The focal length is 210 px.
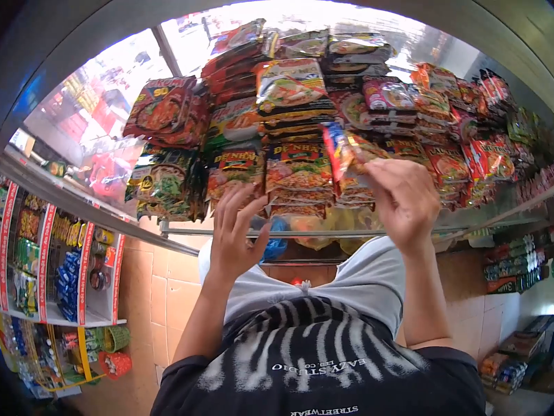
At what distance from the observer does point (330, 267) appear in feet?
3.539

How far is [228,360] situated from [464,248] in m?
1.563

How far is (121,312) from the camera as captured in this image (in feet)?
3.446

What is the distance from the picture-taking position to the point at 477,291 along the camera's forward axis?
912 millimetres

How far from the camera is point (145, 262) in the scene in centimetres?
115.0

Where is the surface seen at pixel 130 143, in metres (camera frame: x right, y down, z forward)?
(-1.468, -0.629, 1.680)

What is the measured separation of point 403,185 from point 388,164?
0.131 feet

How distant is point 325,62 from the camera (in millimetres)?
374

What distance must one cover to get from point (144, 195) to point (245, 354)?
1.115 ft

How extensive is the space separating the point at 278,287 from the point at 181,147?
0.410 m

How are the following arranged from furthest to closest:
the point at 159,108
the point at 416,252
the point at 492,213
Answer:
the point at 492,213 > the point at 159,108 > the point at 416,252

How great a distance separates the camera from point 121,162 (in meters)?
1.224

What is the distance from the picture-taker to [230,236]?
33.2cm

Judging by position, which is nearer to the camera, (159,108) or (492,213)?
(159,108)

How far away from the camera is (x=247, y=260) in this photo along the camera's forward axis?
0.356 meters

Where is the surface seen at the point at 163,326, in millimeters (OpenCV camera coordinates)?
(-724, 731, 1044)

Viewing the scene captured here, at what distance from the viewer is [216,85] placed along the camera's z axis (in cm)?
43.0

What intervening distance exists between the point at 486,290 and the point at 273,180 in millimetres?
1757

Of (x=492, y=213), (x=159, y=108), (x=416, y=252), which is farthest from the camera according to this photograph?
(x=492, y=213)

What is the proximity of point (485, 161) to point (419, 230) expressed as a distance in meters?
0.344

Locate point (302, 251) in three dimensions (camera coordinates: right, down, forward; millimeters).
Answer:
(161, 278, 1334)

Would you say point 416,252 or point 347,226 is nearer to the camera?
point 416,252
